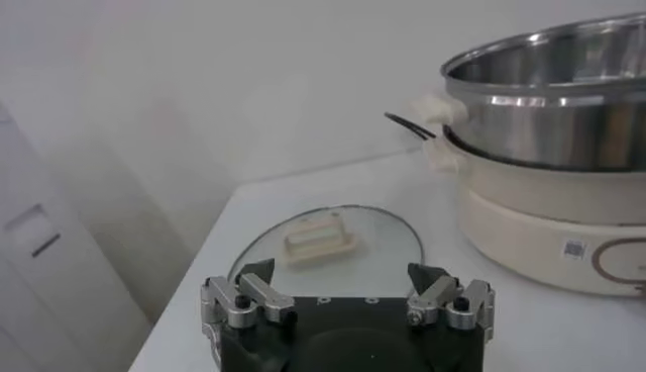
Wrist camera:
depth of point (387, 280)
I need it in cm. 41.6 cm
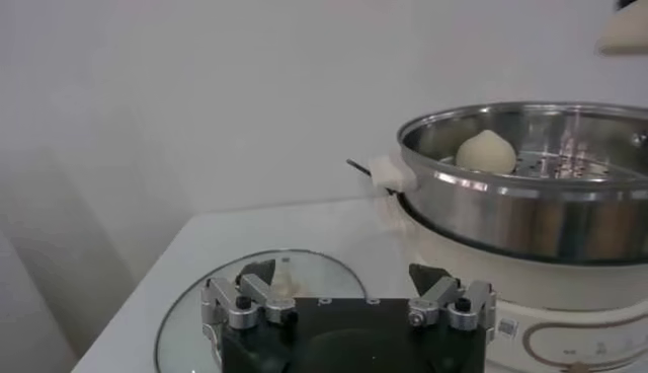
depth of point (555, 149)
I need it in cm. 45.3 cm
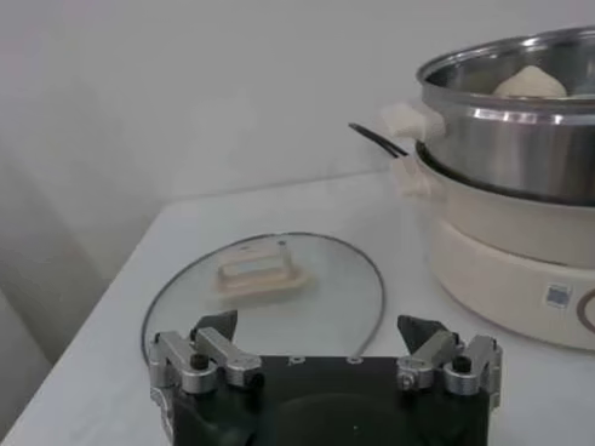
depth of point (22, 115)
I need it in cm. 68.5 cm
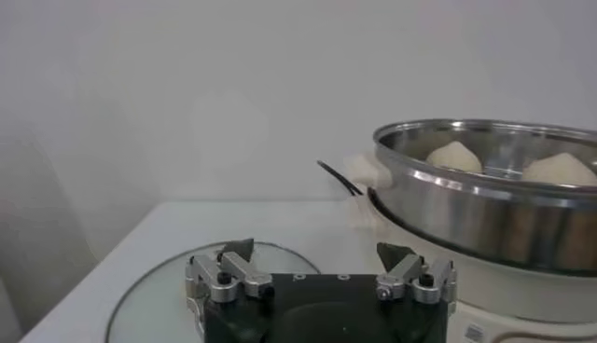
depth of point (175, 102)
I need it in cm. 62.9 cm
